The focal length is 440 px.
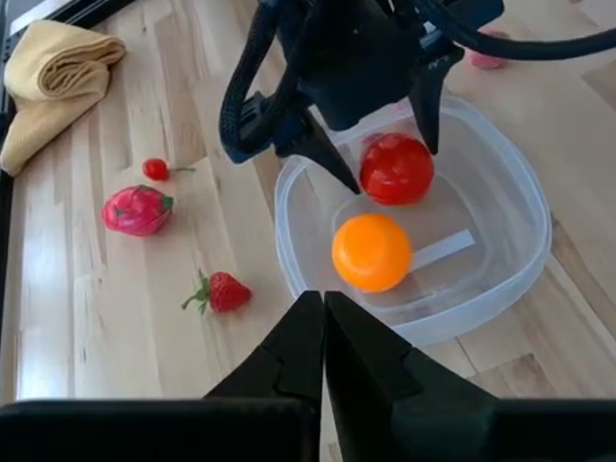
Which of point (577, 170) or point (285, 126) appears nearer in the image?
point (285, 126)

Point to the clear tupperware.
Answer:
[528,248]

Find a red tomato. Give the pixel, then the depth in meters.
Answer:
(397,168), 0.305 meters

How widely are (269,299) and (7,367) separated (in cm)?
28.2

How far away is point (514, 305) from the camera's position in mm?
280

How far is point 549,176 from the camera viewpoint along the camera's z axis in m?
0.310

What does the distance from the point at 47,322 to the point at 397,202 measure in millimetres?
353

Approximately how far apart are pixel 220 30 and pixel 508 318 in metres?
0.457

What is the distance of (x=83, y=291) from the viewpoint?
415mm

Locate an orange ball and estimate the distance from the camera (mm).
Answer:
[371, 251], 284 mm

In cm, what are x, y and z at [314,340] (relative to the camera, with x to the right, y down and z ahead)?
(0.1, 1.9, 7.7)

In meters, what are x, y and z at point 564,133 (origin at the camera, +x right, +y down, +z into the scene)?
(0.184, -0.070, 0.320)

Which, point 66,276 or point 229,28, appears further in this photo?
point 229,28

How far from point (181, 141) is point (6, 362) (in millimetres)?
283

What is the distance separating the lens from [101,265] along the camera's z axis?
1.386ft

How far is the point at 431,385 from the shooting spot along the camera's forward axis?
6.2 centimetres

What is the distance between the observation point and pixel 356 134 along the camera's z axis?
0.372m

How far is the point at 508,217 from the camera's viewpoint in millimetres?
306

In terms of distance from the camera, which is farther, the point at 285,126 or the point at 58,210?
the point at 58,210

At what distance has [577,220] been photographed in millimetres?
290
